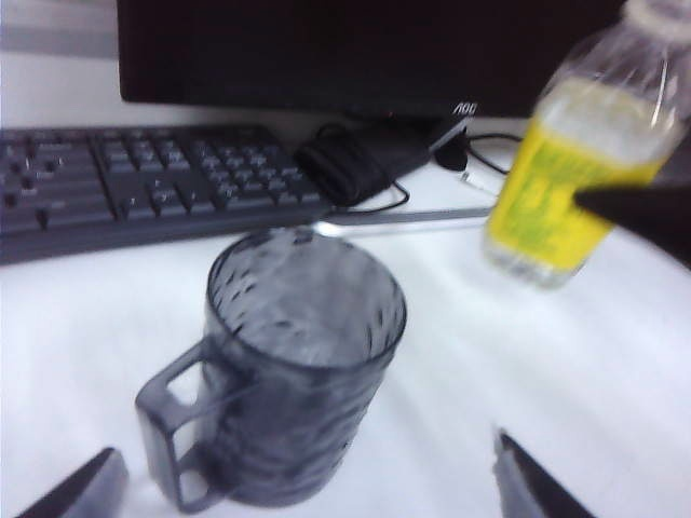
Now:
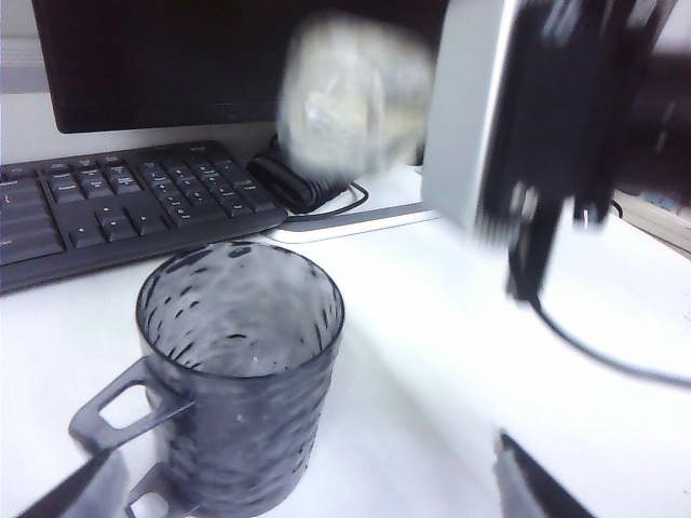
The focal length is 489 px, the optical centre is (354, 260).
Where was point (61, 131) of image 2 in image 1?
[122, 97]
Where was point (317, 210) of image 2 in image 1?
[358, 206]
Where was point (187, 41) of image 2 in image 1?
[257, 24]
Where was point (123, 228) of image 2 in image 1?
[173, 203]
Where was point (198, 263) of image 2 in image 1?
[261, 247]
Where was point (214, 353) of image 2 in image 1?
[260, 338]
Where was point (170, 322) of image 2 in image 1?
[226, 302]
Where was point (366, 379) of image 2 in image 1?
[400, 380]
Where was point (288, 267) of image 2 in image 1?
[346, 261]
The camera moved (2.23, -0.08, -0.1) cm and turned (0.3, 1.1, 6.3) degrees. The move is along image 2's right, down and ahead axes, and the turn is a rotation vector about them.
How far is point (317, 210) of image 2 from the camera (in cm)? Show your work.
Match in image 1: (358, 206)
Lens distortion: small
Without the rotation = (358, 206) rotated by (-0.3, -1.1, -6.3) degrees = (343, 209)
Disparity in x = 343 - 317 = 26 px
Pixels from centre = 343 - 354 = -11 px
Depth = (focal length · move right - pixels from centre · move ahead) / disparity = (489 · 2.23 - (-11) · (-0.1)) / 26 = (1090.47 - 1.1) / 26 = 1089.37 / 26 = 41.9 cm
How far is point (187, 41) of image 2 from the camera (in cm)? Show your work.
Match in image 1: (257, 24)
Lens distortion: small
Without the rotation = (257, 24) rotated by (-0.3, -1.1, -6.3) degrees = (222, 39)
Disparity in x = 222 - 187 = 35 px
Pixels from centre = 222 - 354 = -132 px
Depth = (focal length · move right - pixels from centre · move ahead) / disparity = (489 · 2.23 - (-132) · (-0.1)) / 35 = (1090.47 - 13.2) / 35 = 1077.27 / 35 = 30.8 cm
